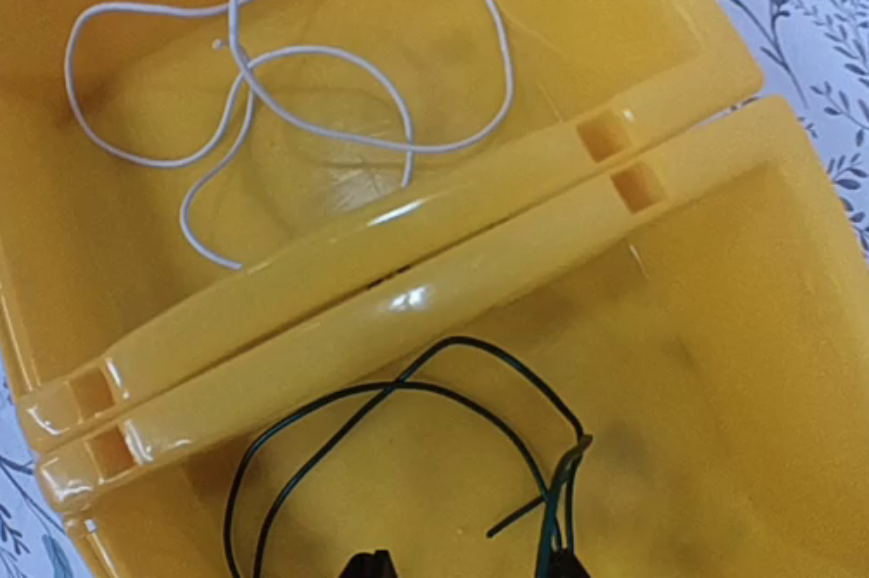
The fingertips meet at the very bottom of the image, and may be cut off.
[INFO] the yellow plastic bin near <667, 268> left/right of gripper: Right.
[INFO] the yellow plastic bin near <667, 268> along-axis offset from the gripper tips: 2.8 inches.
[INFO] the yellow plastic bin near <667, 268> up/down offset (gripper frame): 1.0 inches up.
